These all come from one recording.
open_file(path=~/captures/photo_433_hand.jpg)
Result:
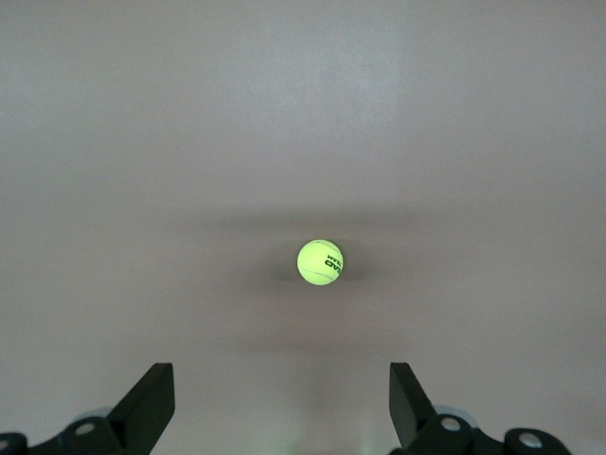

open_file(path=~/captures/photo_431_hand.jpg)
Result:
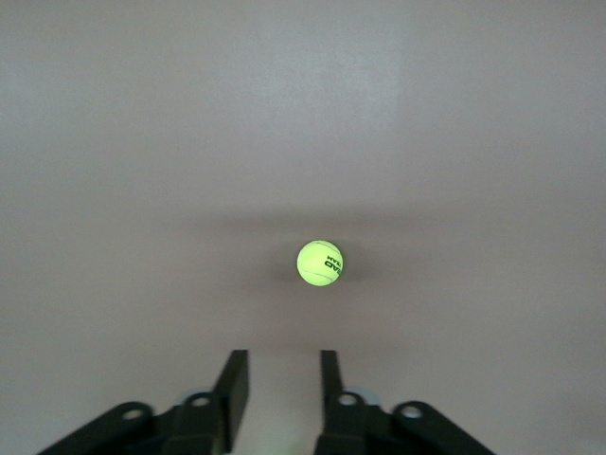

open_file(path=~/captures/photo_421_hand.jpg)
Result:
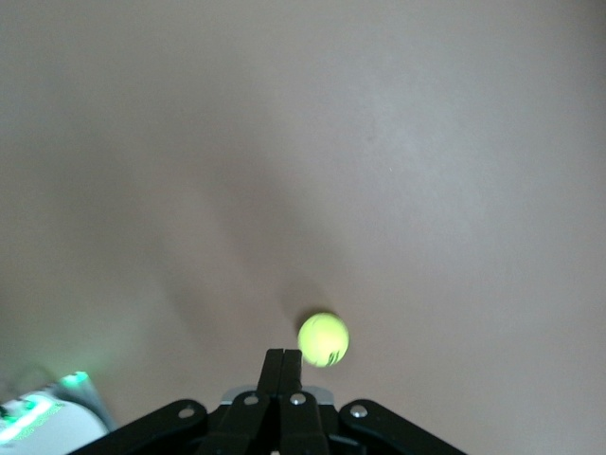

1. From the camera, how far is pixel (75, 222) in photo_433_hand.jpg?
roughly 535 millimetres
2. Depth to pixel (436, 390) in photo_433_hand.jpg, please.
roughly 586 millimetres
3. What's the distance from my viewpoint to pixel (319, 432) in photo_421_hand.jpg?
roughly 98 millimetres
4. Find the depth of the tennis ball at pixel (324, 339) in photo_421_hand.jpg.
roughly 432 millimetres
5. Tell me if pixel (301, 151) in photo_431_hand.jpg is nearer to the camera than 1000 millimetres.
yes
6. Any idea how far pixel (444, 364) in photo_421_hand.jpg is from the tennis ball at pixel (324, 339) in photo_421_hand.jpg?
roughly 172 millimetres
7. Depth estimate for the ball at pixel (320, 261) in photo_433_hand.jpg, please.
roughly 475 millimetres
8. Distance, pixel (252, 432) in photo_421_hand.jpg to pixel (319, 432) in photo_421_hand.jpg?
roughly 18 millimetres
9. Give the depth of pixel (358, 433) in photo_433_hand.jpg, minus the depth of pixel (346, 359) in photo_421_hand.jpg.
126 millimetres
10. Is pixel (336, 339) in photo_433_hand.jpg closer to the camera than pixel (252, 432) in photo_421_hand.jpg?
no
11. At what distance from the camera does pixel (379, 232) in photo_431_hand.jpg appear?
roughly 518 millimetres
